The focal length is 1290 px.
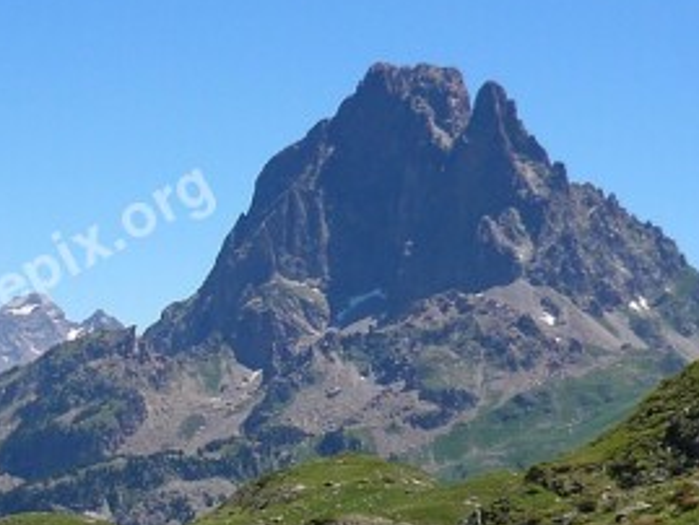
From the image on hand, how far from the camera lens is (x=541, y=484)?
60568 millimetres

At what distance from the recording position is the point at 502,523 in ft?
189

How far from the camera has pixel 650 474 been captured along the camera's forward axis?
5757 centimetres

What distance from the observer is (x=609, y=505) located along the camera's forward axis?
179ft

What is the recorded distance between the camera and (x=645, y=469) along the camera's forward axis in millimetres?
58137

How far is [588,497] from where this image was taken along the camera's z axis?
5681cm

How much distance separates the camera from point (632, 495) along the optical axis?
5485 centimetres

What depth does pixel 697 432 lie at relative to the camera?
5775 cm
